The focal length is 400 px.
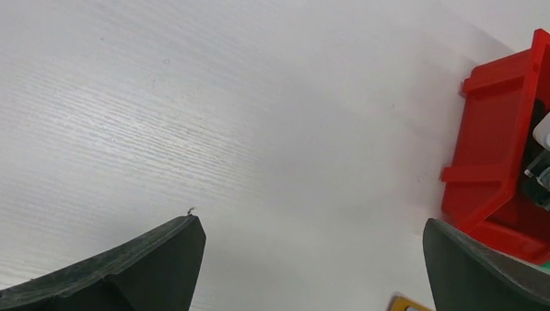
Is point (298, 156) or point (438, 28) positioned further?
point (438, 28)

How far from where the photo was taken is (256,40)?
1.007ft

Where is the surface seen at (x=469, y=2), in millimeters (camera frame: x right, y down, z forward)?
(191, -151, 380)

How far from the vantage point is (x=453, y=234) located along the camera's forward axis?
0.112m

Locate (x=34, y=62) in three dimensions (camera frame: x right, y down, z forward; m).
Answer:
(-0.143, -0.055, 0.261)

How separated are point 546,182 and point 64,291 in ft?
0.947

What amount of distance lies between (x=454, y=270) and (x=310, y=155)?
0.698ft

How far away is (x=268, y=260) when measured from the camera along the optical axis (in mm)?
296

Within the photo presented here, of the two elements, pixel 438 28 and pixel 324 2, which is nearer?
pixel 324 2

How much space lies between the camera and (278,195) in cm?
30.3

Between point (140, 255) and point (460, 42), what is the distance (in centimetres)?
36.7

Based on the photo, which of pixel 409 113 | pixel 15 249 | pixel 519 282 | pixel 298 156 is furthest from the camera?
pixel 409 113

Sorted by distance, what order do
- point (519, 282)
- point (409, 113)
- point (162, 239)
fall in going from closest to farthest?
point (519, 282)
point (162, 239)
point (409, 113)

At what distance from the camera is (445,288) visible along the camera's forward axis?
0.112 metres

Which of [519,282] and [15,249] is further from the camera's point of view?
[15,249]

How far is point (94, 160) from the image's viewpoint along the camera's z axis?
266 mm

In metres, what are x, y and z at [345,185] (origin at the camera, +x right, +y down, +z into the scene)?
(0.058, 0.025, 0.322)

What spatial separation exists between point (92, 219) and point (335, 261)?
0.176 meters

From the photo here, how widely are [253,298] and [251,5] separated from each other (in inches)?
8.55

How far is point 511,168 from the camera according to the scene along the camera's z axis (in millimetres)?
280

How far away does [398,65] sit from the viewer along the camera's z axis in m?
0.347

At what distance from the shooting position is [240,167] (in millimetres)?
295

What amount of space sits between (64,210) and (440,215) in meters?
0.296
